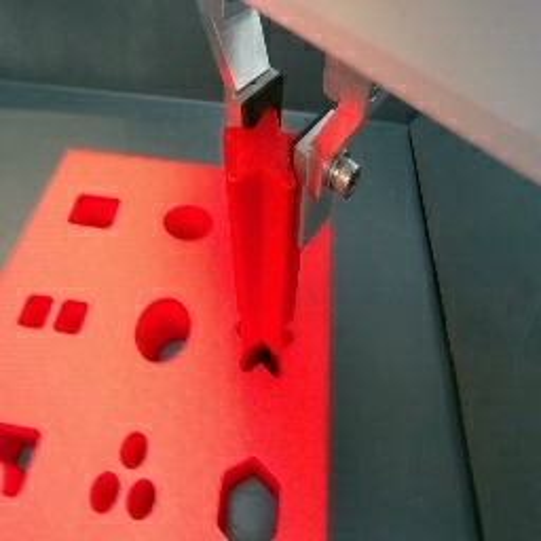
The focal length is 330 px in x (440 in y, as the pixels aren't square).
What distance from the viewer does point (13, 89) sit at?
1.325 feet

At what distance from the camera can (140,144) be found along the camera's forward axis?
0.37 meters

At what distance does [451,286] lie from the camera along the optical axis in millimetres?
281

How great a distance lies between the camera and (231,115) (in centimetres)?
12.9

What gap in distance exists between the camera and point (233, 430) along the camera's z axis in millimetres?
190

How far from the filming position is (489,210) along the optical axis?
271mm

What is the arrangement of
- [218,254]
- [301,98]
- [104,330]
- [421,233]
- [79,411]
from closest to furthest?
[79,411]
[104,330]
[218,254]
[421,233]
[301,98]

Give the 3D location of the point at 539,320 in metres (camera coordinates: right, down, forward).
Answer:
(0.186, 0.025, 0.220)

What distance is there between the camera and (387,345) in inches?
10.69

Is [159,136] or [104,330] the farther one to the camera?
[159,136]

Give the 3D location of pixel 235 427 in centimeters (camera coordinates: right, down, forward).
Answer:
(-1.7, 6.8, 19.0)

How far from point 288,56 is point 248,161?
0.28m

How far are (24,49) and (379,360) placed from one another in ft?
1.54

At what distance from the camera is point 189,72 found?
1.275 ft

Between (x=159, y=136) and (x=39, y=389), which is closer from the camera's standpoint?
(x=39, y=389)

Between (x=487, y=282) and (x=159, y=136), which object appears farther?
(x=159, y=136)

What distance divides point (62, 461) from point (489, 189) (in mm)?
343

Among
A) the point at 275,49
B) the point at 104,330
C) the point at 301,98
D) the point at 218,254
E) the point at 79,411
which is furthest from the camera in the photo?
the point at 301,98

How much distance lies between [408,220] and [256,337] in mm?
220

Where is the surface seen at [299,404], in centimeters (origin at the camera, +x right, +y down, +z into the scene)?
(2.1, 6.0, 19.7)

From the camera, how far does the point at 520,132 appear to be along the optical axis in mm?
60

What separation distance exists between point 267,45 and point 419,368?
281 mm

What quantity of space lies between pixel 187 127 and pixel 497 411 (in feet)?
1.17
